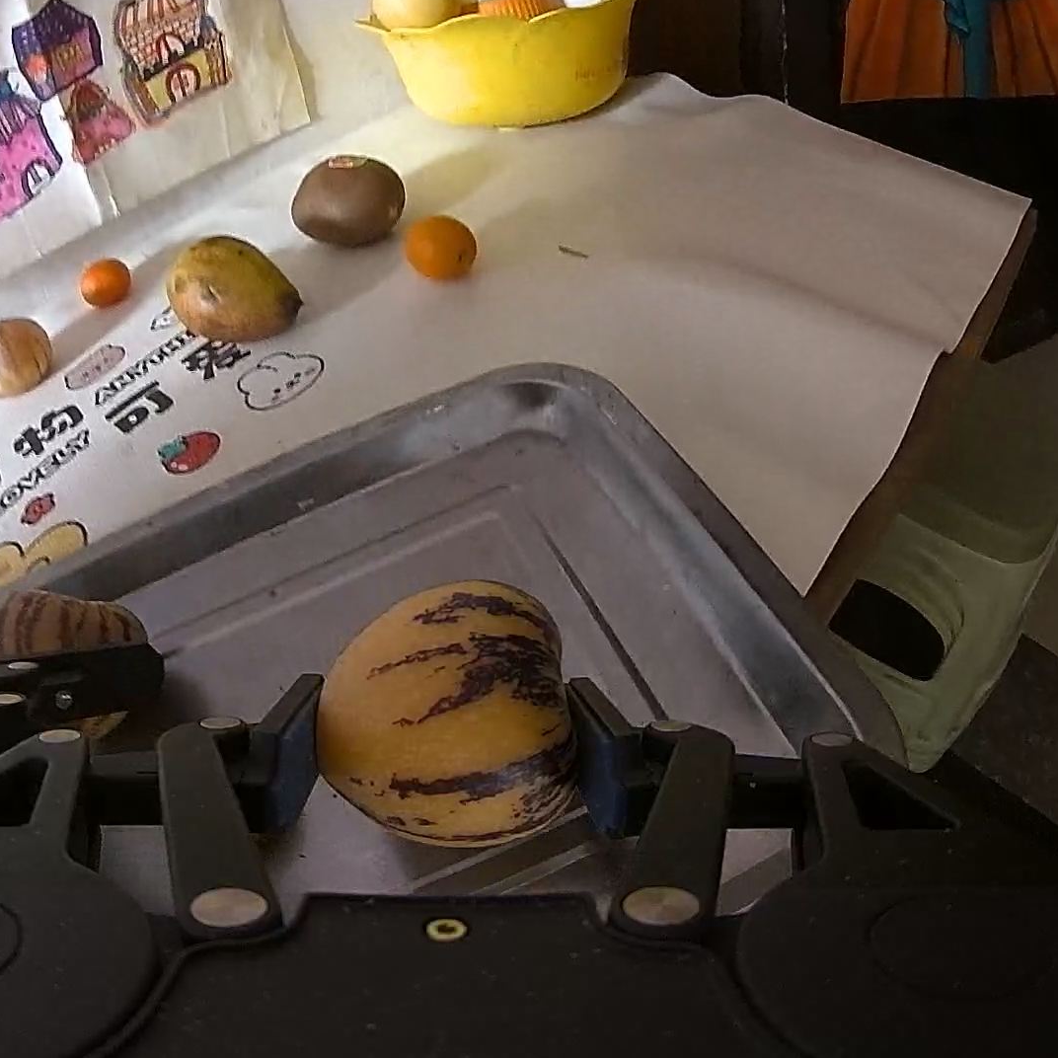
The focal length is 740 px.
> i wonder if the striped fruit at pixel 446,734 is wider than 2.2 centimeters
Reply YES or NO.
YES
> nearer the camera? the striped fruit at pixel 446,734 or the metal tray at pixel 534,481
It looks like the striped fruit is nearer.
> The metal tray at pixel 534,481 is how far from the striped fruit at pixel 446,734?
Close to 14.7 centimeters.
